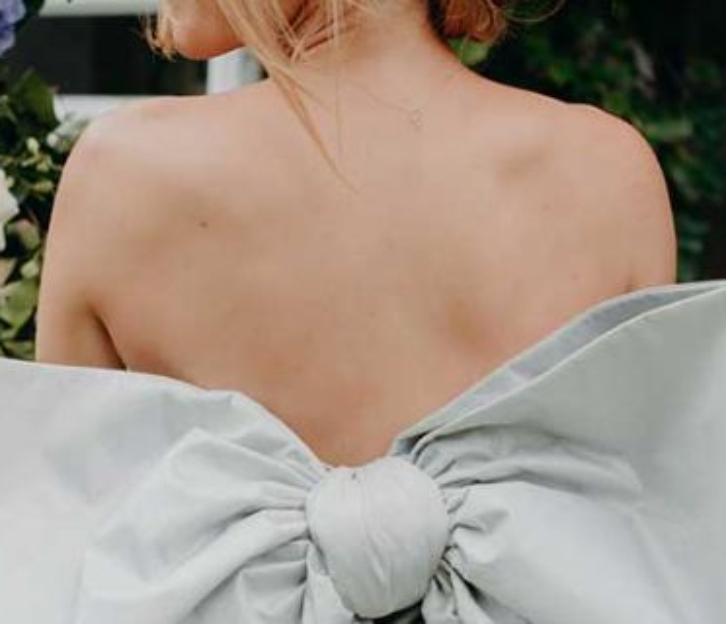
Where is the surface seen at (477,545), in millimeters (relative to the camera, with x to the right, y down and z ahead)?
(87, 178, 1452)

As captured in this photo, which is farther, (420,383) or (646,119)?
(646,119)

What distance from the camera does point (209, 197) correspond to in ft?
4.77

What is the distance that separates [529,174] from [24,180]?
114 centimetres

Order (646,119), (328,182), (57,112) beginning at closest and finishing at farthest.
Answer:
(328,182) → (57,112) → (646,119)

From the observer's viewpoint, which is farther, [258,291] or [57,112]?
[57,112]

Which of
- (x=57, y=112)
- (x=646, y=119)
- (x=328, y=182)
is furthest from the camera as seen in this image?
(x=646, y=119)

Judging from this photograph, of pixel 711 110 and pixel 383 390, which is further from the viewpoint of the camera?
pixel 711 110

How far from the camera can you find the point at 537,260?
151 centimetres

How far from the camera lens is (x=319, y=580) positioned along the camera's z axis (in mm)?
1459

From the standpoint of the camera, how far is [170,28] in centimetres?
169

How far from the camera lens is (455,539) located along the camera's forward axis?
147cm

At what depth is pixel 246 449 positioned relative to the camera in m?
1.46

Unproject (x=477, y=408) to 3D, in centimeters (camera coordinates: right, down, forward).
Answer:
(9, 7, 145)

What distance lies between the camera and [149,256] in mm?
1484

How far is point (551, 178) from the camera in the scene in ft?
4.99

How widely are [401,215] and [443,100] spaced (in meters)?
0.11

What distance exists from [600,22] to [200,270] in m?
2.48

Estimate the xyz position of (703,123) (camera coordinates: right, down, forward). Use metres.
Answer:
(0.74, -0.41, 4.10)

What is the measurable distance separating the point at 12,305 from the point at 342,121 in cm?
110

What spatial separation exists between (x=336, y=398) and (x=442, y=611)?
186 millimetres

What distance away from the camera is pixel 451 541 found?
1476mm

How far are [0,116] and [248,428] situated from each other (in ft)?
3.89
